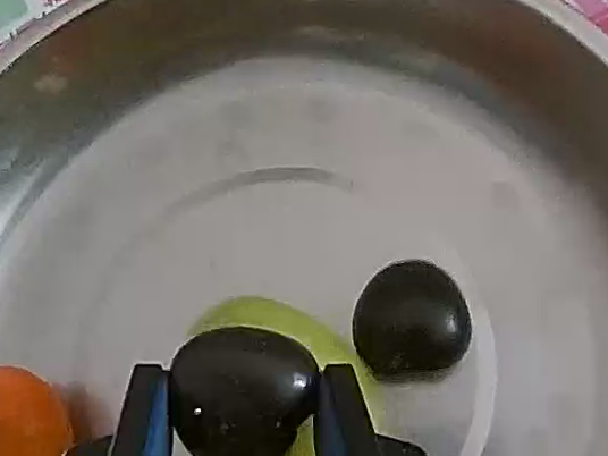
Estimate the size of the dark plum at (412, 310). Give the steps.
Real span: about 2.9 cm
Endpoints: (412, 260), (412, 382)
Span in pixels = 382 - 260 = 122 px
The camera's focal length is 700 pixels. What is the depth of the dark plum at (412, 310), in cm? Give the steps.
Depth = focal length * real span / span in pixels = 700 * 2.9 / 122 = 16.6 cm
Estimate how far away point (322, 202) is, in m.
0.194
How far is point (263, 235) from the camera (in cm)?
19.5
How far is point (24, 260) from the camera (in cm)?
20.8
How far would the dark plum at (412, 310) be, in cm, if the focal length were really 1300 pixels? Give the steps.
Depth = focal length * real span / span in pixels = 1300 * 2.9 / 122 = 30.9 cm
